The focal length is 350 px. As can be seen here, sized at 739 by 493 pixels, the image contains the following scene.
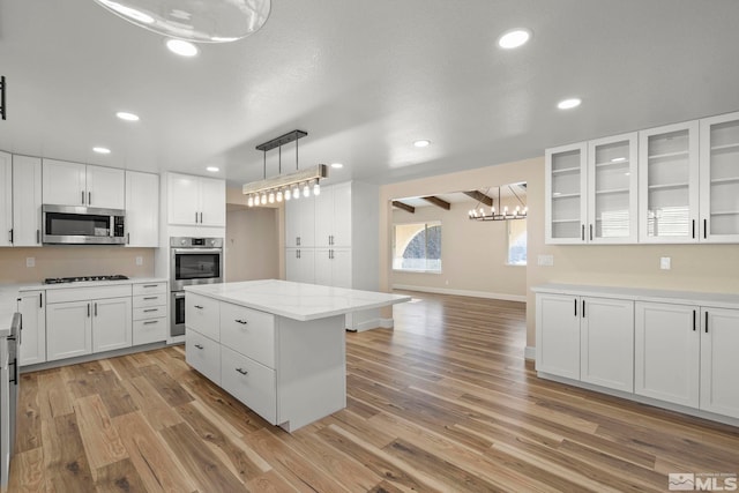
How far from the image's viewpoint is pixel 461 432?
245cm

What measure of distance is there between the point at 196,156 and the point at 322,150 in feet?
4.77

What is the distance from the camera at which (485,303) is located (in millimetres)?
8125

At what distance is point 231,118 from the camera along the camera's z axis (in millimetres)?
2734

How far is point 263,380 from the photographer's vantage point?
8.21 feet

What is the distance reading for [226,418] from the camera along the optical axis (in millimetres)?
2646

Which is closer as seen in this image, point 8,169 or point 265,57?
point 265,57

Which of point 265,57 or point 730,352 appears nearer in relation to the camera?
point 265,57

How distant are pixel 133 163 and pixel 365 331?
3.80 meters

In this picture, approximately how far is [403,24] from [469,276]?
833cm

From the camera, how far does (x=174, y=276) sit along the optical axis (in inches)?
183

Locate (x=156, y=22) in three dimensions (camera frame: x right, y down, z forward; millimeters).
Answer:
(-515, -542, 843)

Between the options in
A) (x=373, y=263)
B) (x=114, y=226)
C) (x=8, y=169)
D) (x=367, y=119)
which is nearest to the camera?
(x=367, y=119)

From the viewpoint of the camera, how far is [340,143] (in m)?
3.41

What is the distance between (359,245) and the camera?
541 cm

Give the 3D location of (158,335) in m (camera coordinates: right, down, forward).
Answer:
(-2.73, 1.15, 4.52)

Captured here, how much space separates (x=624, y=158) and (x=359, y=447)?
338 centimetres

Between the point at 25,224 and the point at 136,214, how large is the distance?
106cm

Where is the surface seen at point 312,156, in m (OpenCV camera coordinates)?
(-0.63, -0.99, 3.84)

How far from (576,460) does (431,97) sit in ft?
8.14

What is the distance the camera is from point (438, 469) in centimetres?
205

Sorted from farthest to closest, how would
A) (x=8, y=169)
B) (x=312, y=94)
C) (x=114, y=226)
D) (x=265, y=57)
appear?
1. (x=114, y=226)
2. (x=8, y=169)
3. (x=312, y=94)
4. (x=265, y=57)

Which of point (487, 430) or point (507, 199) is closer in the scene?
point (487, 430)
